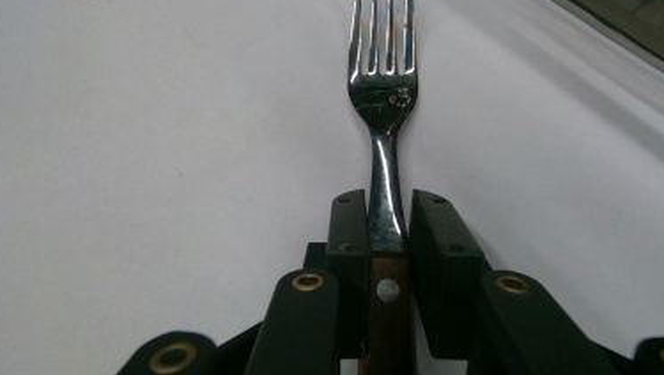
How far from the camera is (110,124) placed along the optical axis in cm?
13.5

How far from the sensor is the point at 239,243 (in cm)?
11.4

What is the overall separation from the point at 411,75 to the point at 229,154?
6.8 centimetres

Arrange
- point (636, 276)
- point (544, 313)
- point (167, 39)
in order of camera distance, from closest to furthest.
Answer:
point (544, 313)
point (636, 276)
point (167, 39)

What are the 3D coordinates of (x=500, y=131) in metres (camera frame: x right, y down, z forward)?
(0.055, -0.018, 0.123)

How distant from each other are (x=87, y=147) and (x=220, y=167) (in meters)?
0.047

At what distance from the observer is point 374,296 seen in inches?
3.36

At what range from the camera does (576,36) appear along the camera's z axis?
0.448 feet

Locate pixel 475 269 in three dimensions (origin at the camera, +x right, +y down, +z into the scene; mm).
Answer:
(27, 16, 71)

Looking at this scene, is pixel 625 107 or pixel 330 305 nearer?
pixel 330 305

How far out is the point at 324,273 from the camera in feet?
0.239

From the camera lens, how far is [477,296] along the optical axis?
70 millimetres

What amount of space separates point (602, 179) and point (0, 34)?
0.226 meters

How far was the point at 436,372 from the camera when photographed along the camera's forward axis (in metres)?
0.077

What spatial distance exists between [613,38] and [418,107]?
7.7 centimetres

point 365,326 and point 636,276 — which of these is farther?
point 636,276

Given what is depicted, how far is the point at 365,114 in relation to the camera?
12.9cm

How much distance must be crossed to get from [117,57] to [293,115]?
0.242ft

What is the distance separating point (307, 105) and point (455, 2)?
0.237ft

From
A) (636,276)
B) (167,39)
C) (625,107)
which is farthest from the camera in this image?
(167,39)

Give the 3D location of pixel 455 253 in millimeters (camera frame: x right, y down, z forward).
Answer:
(23, 12, 71)

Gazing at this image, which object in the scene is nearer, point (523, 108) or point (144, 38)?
point (523, 108)

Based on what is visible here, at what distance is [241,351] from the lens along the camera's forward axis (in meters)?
0.067
